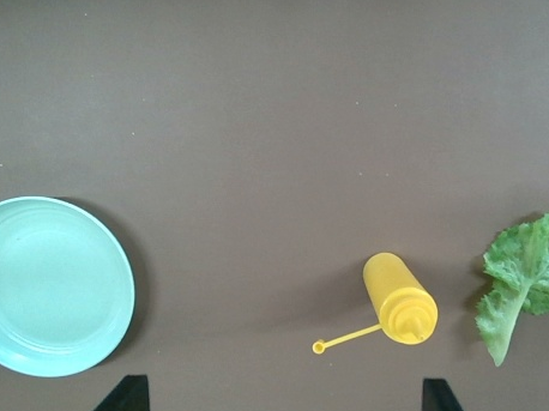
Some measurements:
1. Does the green lettuce leaf lie beyond 100 centimetres of the camera? Answer yes or no.
no
2. What's the camera depth reading for the mint-green plate (centimetres)?
53.7 centimetres
3. Figure out whether point (433, 62) or the yellow squeeze bottle is nearer the camera.
the yellow squeeze bottle
